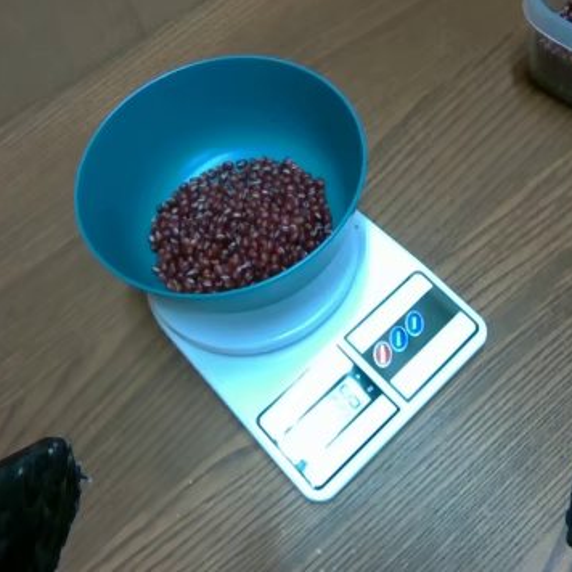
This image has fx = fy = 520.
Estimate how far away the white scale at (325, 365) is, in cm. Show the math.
Actual size ≈ 15.0 cm
Edge pixels: (230, 408), (394, 243)
Apparent size = sqrt((394 - 230)^2 + (408 - 243)^2) = 233 px
Distance from the camera = focal length * actual size / apparent size = 520 * 15.0 / 233 = 33.5 cm
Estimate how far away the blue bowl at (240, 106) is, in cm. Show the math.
Actual size ≈ 15.8 cm
Edge pixels: (190, 300), (251, 57)
Apparent size = sqrt((251 - 190)^2 + (300 - 57)^2) = 251 px
Distance from the camera = focal length * actual size / apparent size = 520 * 15.8 / 251 = 32.7 cm
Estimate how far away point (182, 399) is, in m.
0.342
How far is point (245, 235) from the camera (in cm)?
33.1
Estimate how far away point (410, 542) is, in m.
0.292
